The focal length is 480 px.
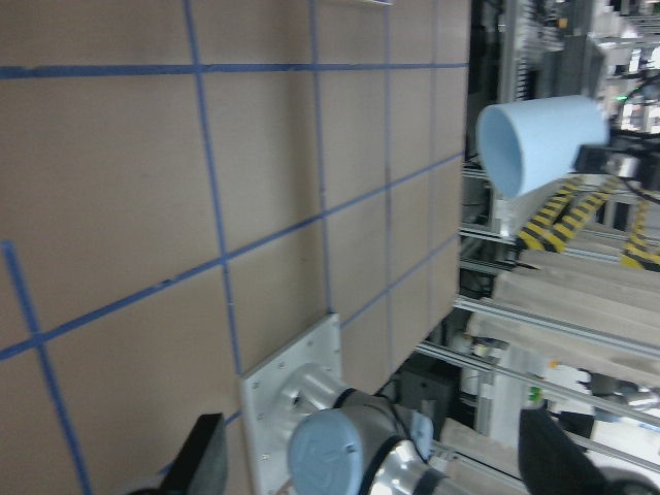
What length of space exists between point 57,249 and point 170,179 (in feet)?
0.40

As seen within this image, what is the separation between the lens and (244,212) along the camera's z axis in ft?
1.83

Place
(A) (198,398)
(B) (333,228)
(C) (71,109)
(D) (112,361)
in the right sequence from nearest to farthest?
(C) (71,109) < (D) (112,361) < (A) (198,398) < (B) (333,228)

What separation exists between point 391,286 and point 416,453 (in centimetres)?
29.9

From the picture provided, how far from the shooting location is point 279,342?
645 mm

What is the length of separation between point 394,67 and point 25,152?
48.6cm

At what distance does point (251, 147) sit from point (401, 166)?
0.29 metres

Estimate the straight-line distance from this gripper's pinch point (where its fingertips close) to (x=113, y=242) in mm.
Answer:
381

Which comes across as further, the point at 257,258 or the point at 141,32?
the point at 257,258

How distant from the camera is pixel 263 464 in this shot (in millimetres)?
674

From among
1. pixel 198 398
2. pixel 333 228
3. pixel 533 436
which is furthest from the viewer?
pixel 333 228

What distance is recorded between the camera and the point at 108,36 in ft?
1.38

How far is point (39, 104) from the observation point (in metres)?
0.39

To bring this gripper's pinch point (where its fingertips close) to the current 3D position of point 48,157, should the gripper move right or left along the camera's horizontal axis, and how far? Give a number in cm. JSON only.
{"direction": "left", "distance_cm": 25.5}

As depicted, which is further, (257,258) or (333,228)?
(333,228)

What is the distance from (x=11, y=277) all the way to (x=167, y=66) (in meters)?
0.24

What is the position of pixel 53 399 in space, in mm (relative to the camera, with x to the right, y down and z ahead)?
(-266, 143, 453)

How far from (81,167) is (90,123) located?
1.58 inches

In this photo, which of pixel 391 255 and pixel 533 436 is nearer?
pixel 533 436

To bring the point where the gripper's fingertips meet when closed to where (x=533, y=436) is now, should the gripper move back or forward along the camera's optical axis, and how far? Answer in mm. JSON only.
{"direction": "back", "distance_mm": 27}

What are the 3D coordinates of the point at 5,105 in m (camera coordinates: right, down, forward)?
(-0.260, -0.114, 0.379)

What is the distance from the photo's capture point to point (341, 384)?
2.227 ft

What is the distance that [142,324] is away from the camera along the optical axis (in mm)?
500

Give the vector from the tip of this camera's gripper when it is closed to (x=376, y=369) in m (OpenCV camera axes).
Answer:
(0.063, 0.149, 0.662)

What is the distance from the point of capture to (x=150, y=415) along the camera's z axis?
20.85 inches

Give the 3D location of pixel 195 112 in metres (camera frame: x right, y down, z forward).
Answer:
(-0.141, -0.140, 0.490)

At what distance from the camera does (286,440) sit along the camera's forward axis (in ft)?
2.28
